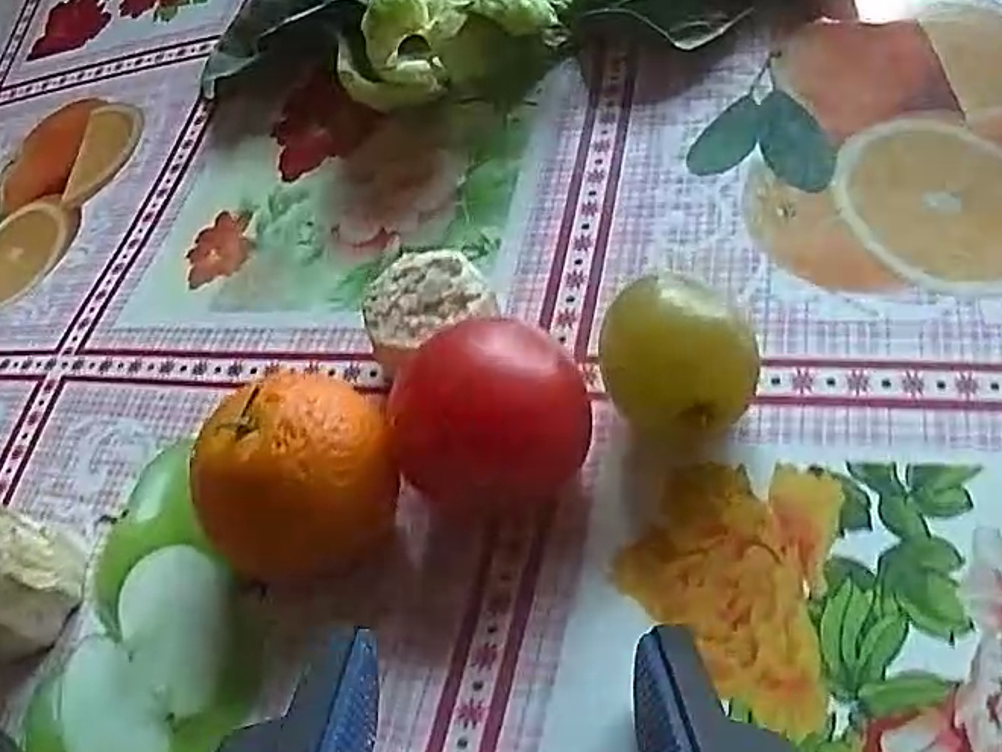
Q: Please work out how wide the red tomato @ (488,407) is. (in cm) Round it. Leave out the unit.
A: 3
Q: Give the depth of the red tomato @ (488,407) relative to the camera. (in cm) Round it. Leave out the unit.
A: 14
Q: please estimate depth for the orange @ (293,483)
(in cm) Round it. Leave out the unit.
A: 14
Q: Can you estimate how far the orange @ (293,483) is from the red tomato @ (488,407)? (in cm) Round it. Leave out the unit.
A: 3
